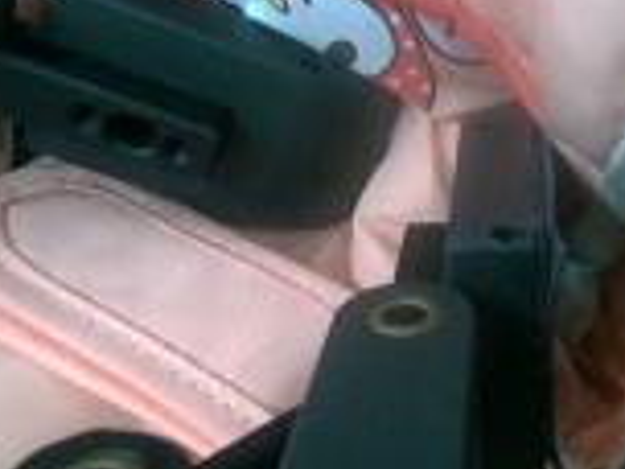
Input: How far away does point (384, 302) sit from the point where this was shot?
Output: roughly 0.072 meters
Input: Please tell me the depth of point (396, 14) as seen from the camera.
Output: roughly 0.097 meters
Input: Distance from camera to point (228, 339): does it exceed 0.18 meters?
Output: no
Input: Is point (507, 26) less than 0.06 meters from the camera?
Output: no
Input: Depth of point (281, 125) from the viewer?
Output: roughly 0.092 meters
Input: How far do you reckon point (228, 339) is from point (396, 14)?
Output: roughly 0.041 meters
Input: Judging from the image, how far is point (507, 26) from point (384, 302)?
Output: roughly 0.037 meters
